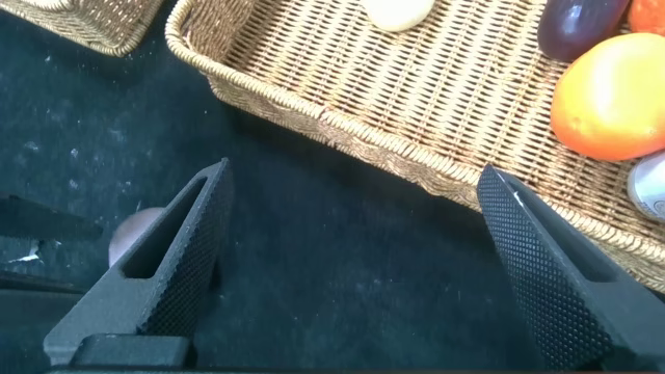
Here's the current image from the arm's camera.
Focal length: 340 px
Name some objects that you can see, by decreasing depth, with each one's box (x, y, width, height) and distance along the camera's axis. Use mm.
wicker basket: [0, 0, 163, 56]; 292 mm
wicker basket: [166, 0, 499, 291]; 259 mm
purple eggplant: [538, 0, 92, 61]; 215 mm
orange fruit: [551, 33, 114, 128]; 190 mm

